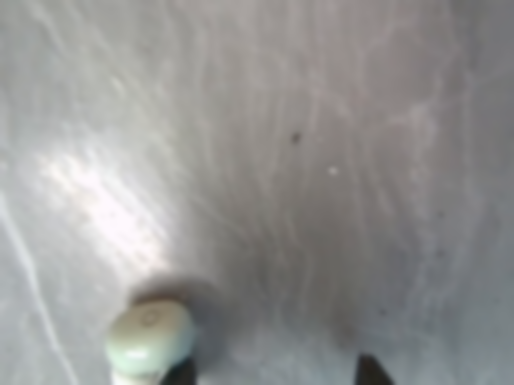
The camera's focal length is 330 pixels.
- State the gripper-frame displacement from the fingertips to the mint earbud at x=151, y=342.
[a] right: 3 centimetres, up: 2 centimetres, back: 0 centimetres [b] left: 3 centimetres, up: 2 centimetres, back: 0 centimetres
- b
